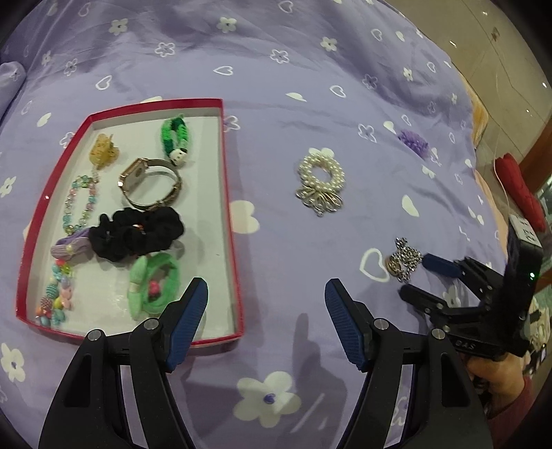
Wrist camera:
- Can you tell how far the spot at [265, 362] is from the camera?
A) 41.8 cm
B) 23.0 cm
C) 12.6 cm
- C
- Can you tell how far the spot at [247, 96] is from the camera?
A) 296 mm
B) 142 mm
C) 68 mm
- A
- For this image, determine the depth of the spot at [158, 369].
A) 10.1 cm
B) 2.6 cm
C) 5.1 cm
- C
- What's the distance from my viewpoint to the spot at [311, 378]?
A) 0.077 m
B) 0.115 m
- B
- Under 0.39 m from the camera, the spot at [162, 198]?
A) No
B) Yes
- B
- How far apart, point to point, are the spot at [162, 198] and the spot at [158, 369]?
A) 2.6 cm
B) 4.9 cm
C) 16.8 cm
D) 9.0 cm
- C
